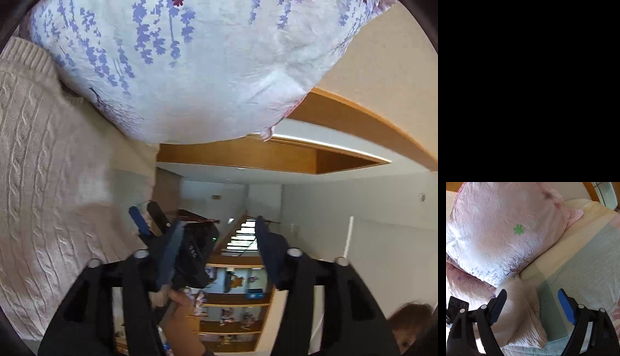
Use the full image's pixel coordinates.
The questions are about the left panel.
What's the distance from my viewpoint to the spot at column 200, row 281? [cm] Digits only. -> 24.3
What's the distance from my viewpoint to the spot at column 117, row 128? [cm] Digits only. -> 25.6
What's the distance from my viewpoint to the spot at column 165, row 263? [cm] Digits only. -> 8.0
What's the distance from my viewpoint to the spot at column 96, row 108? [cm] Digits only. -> 18.7
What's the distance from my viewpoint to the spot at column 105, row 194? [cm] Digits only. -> 24.3
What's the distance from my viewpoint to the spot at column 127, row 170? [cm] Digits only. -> 31.5
